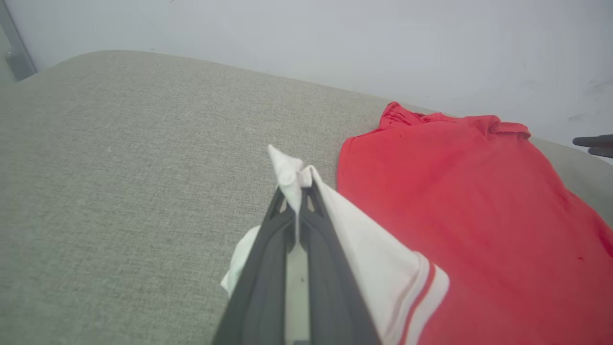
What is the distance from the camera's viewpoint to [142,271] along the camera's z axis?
5.48 inches

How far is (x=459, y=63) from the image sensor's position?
528 millimetres

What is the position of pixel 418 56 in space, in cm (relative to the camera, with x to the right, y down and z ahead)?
(25.9, -24.6, 52.1)

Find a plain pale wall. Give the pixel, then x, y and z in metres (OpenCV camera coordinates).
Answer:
(335,47), at (0.071, -0.262, 0.518)

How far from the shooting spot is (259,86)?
0.339 metres

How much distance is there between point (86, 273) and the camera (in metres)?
0.132

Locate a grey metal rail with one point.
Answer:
(17, 52)

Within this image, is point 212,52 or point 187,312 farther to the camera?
point 212,52

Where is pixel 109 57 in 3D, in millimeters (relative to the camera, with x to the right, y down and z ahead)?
(-290, -162, 339)

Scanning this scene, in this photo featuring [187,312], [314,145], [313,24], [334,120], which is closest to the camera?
[187,312]

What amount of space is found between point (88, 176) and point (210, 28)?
1.475 feet

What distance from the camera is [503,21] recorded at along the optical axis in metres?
0.466

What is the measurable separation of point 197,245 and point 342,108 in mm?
259

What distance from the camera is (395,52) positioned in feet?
1.702

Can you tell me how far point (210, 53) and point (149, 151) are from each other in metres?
0.422

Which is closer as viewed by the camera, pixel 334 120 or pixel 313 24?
pixel 334 120

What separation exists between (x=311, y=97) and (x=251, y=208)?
0.221m

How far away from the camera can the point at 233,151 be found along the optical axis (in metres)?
0.223

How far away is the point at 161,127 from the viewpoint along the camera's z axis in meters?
0.229
